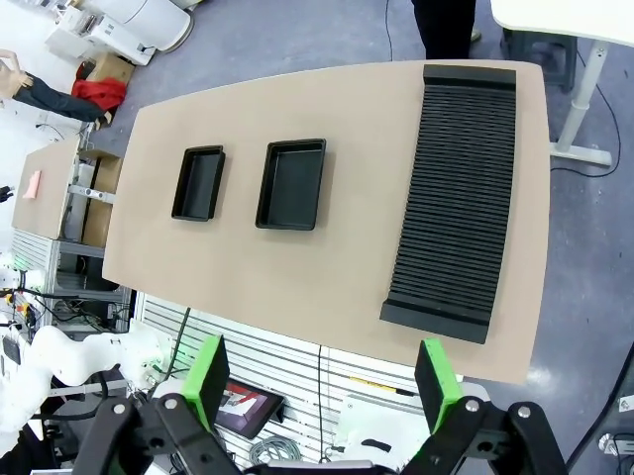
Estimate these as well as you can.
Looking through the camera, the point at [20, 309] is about 1.59 metres away.
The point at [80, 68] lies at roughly 2.42 metres from the camera.
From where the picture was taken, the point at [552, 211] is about 1.25 metres away.
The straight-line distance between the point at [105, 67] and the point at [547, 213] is 3.31 metres.
